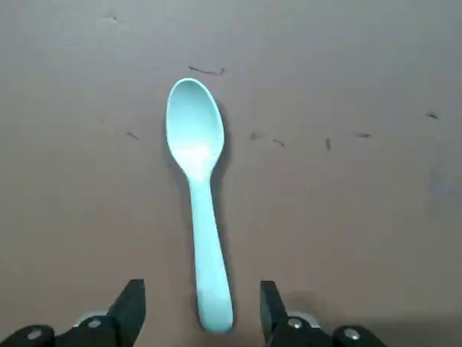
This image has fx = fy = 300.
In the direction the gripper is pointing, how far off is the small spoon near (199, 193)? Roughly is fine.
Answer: 2 centimeters.
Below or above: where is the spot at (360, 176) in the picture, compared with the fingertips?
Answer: Above.
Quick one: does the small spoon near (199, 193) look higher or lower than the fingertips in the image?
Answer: Higher.
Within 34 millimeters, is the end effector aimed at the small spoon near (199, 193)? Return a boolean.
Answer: False
